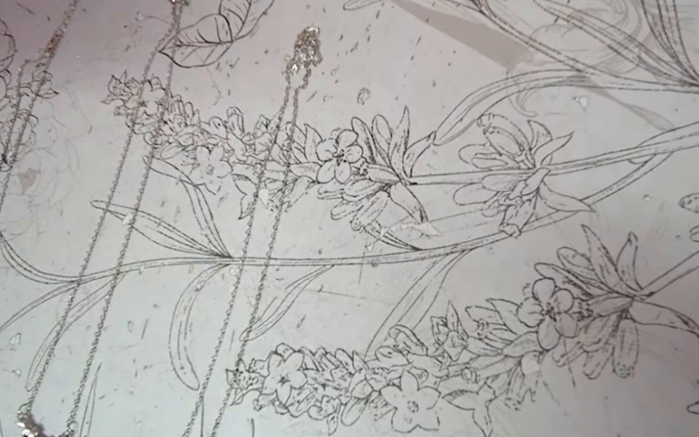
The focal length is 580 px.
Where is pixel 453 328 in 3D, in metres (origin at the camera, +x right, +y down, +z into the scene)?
(0.038, 0.037, 0.210)

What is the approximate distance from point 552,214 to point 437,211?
42mm

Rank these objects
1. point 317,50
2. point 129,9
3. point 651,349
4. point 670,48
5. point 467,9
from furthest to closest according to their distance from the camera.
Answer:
point 129,9 → point 317,50 → point 467,9 → point 670,48 → point 651,349

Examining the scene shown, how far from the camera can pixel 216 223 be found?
257 mm

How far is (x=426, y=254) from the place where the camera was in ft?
0.72

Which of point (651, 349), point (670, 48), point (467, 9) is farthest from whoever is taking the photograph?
point (467, 9)

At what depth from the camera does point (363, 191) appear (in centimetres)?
23.6

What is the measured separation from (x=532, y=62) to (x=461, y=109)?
3.2 centimetres

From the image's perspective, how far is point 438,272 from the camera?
217mm

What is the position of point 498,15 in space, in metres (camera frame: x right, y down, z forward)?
(0.061, -0.077, 0.235)

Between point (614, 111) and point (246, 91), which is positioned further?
point (246, 91)

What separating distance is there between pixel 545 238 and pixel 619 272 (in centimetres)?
2.7

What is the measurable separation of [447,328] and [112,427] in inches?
5.79

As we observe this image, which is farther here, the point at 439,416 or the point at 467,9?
the point at 467,9

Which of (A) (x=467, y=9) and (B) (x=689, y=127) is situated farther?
(A) (x=467, y=9)

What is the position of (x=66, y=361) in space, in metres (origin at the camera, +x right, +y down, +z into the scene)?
(-0.125, 0.059, 0.267)

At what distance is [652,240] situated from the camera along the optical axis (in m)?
0.19

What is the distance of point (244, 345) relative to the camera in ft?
0.78

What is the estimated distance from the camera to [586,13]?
0.22m

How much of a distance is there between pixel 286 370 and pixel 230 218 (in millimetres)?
67

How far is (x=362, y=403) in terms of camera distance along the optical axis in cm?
21.4

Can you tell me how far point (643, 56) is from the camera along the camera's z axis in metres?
0.21
